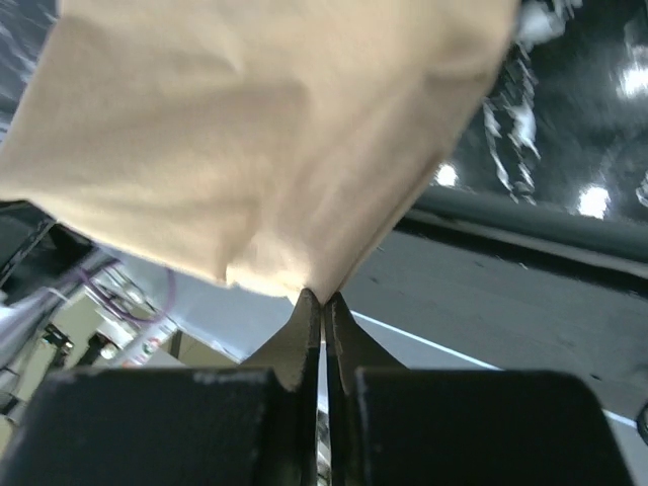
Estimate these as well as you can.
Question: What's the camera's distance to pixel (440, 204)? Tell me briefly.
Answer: 22.2 cm from the camera.

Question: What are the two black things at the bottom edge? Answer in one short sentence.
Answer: They are the fingers of the gripper.

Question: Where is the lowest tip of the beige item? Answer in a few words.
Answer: Between the gripper's fingertips

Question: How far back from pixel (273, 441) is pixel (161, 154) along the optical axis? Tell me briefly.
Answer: By about 14.9 cm.

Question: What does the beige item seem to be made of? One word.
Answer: Fabric

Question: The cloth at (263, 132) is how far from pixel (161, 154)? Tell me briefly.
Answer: roughly 5.1 cm

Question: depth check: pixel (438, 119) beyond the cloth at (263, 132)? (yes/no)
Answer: No.

